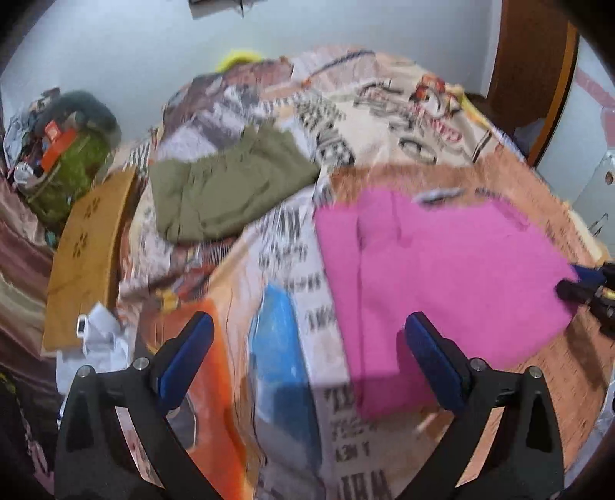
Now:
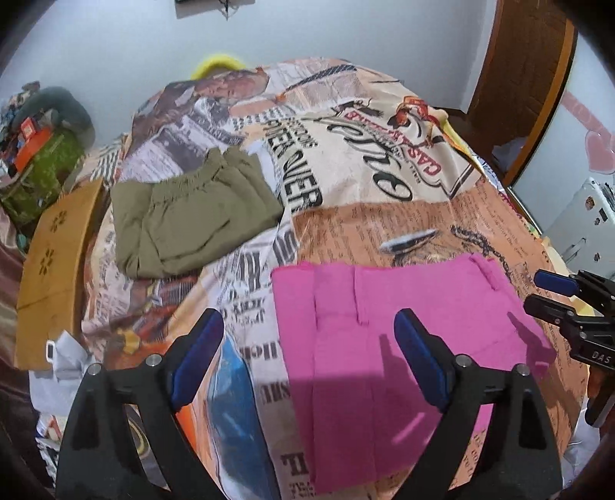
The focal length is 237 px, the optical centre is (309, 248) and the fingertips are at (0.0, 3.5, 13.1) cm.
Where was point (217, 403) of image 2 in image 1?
[258, 340]
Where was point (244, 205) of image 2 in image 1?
[282, 168]
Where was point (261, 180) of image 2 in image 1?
[296, 150]
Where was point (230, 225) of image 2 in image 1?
[270, 186]
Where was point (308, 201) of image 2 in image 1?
[341, 161]
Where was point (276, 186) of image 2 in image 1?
[310, 154]
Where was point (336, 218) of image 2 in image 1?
[368, 176]
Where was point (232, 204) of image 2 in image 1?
[270, 169]
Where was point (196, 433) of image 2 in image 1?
[232, 377]
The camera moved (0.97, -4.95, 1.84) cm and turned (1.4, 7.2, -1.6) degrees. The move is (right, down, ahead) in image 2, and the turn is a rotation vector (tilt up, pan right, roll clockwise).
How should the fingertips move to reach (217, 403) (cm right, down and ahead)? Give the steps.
Match in image 1: (258, 340)
Lens distortion: too large to triangulate
Estimated depth: about 15.3 cm
Right of the camera: about -7.5 cm
Down from the camera: about 12.7 cm
Offset = (right, down, depth) - fingertips = (-7.5, 12.7, 15.3) - (0.0, 3.5, 13.1) = (-7.5, 9.2, 2.2) cm
Between the fingers? no
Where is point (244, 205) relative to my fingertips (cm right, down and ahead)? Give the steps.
Match in image 1: (282, 168)
Lens distortion: small
With the camera's turn undone = (282, 168) rotated by (-1.4, -7.2, 1.6) degrees = (254, 172)
Shift in y = 172 - 205 = -33 px
Pixels from centre = 172 - 248 = -76 px
Depth = (focal length * move down - pixels from centre * move ahead) / shift = (237 * (-4.95) - (-76) * 1.84) / (-33) = (-1173.15 - (-139.84)) / (-33) = -1033.31 / (-33) = 31.3 cm
Right of the camera: about -8.8 cm
Down from the camera: about -5.9 cm
Offset = (right, down, depth) - fingertips = (-8.8, -5.9, 31.3) - (0.0, 3.5, 13.1) = (-8.8, -9.4, 18.2) cm
Between the fingers? no
